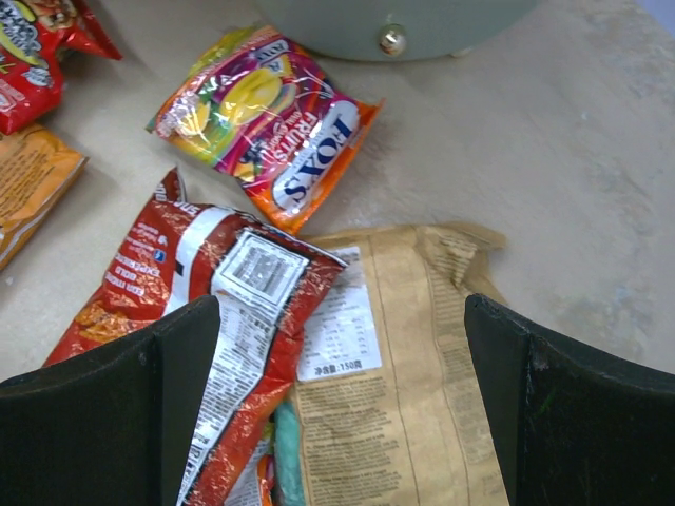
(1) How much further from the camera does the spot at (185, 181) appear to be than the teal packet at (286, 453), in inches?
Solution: 2.3 inches
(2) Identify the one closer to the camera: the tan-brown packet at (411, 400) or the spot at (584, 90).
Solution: the tan-brown packet at (411, 400)
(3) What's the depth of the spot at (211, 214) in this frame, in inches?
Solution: 11.4 inches
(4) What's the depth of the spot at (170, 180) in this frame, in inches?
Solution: 12.1 inches
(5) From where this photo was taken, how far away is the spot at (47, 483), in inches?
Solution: 2.6 inches
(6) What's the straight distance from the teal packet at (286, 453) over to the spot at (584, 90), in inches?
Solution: 16.6 inches
